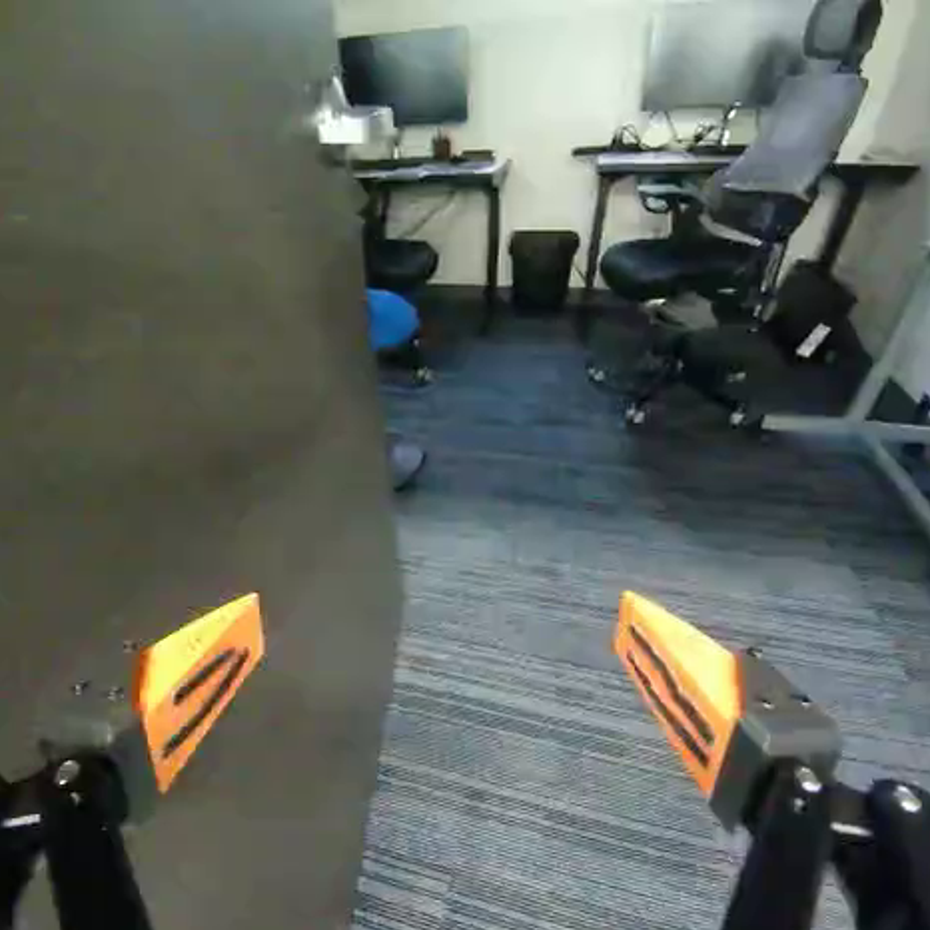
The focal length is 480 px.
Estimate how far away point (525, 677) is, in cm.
107.4
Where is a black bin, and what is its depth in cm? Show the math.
Position in the image: (543, 268)
Edges: (511, 271), (569, 271)
Span in the image = 569 - 511 = 58 px
Actual span ~ 32.0 cm
Distance from the camera = focal length * actual span / span in the image = 480 * 32.0 / 58 = 264.8 cm
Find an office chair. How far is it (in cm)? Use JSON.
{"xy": [731, 220], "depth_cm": 162.3}
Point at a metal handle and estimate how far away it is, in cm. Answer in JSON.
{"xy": [354, 126], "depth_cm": 53.1}
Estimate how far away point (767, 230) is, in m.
1.390
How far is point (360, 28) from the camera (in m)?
2.322
